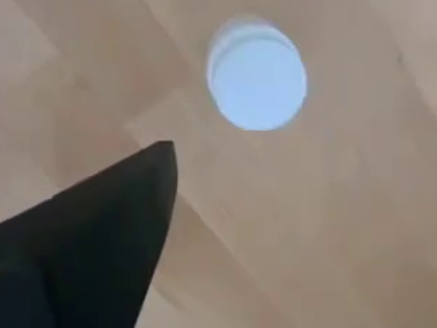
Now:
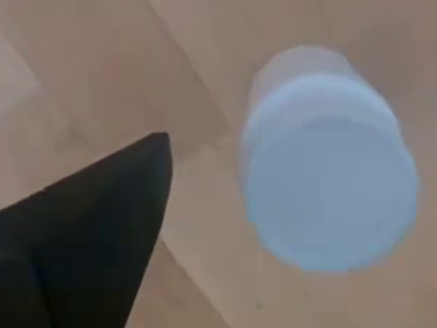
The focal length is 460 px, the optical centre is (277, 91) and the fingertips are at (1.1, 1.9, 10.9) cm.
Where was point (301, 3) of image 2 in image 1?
out of view
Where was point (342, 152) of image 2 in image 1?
[268, 64]
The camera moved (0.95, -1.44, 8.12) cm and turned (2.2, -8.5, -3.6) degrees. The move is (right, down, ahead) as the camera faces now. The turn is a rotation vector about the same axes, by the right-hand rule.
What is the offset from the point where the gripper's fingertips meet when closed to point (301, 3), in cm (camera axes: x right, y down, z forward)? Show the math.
In image 1: out of view, so can't triangulate
Depth by eye ≈ 15.7 cm
Right of the camera = (x − centre x) × depth ÷ focal length = (301 − 277) × 15.7 ÷ 460 = 0.8 cm
Down from the camera = (y − centre y) × depth ÷ focal length = (3 − 91) × 15.7 ÷ 460 = -3.0 cm
Offset = (right, down, depth) − fingertips = (0.8, -3.0, 15.7) − (1.1, 1.9, 10.9) = (-0.3, -4.9, 4.8) cm
Between the fingers? no
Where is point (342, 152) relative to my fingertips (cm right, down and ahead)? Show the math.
In image 1: (268, 64)
Lens distortion: small
Corrected for the turn = (268, 64) rotated by (-2.2, 8.5, 3.6) degrees = (338, 83)
Shift in y = 83 − 152 = -69 px
Pixels from centre = 83 − 91 = -8 px
Depth = (focal length × move down − pixels from centre × move ahead) ÷ shift = (460 × (-1.44) − (-8) × 8.12) ÷ (-69) = (-662.4 − (-64.96)) ÷ (-69) = -597.44 ÷ (-69) = 8.7 cm
Right of the camera = (x − centre x) × depth ÷ focal length = (342 − 277) × 8.7 ÷ 460 = 1.2 cm
Down from the camera = (y − centre y) × depth ÷ focal length = (152 − 91) × 8.7 ÷ 460 = 1.2 cm
Offset = (right, down, depth) − fingertips = (1.2, 1.2, 8.7) − (1.1, 1.9, 10.9) = (0.1, -0.7, -2.2) cm
Between the fingers? maybe
